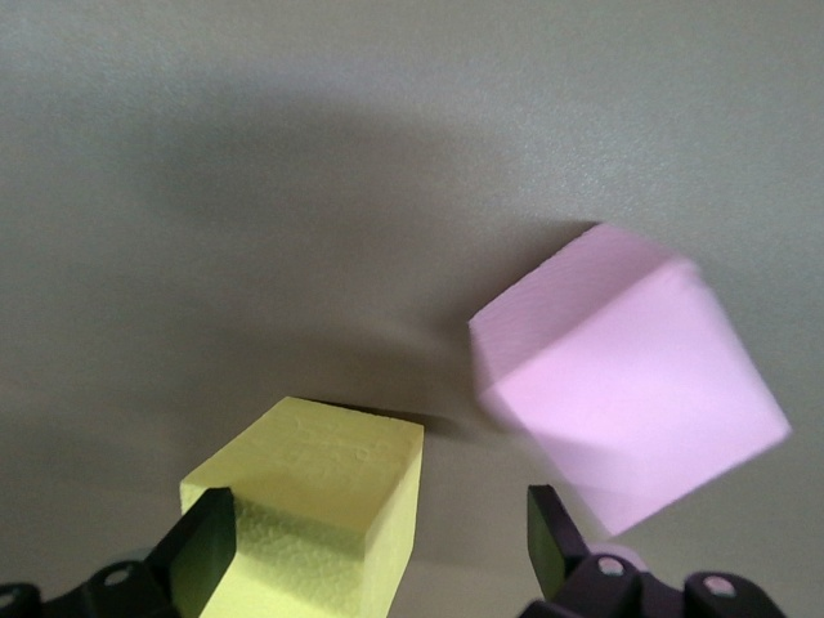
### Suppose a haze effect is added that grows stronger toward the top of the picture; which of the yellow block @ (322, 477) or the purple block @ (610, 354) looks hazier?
the purple block

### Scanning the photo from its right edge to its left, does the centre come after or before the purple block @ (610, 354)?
after

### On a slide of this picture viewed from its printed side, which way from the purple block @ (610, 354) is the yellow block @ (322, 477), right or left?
left

